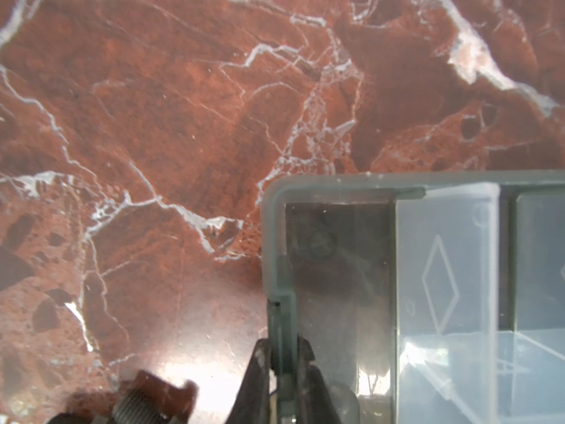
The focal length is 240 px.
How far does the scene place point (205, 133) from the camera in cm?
12.4

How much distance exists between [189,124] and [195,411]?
14.4 centimetres

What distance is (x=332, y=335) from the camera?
0.129 metres

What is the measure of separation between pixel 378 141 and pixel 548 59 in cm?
10.1

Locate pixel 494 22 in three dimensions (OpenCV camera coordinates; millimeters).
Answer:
(112, -94, 129)

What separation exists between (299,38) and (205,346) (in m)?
0.160

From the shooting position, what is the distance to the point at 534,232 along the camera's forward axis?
130 millimetres

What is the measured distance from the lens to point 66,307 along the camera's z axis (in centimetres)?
12.4

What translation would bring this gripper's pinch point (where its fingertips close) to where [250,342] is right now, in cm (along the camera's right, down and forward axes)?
(-1.5, 1.5, 3.4)

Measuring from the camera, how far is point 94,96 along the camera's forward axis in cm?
12.1

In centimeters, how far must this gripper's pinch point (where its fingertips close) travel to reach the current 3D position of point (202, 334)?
5.3

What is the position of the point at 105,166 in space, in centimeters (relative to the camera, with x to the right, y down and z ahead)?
(-9.2, -2.2, 12.3)

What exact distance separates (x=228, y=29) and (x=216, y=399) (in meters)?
0.183

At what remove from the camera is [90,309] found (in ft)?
0.409

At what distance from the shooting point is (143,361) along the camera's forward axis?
126 mm

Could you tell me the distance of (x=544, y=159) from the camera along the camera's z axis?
13.2 centimetres

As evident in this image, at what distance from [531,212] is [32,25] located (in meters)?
0.275

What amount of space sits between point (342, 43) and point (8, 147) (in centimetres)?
17.9

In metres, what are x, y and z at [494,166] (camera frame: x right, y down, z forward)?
(0.114, -0.023, 0.131)

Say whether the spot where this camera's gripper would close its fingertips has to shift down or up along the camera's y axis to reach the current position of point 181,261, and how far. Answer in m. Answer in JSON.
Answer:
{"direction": "up", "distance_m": 0.026}

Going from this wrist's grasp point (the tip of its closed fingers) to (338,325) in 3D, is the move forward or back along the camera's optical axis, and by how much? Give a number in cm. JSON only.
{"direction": "forward", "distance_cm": 3.5}

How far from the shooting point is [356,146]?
128 mm
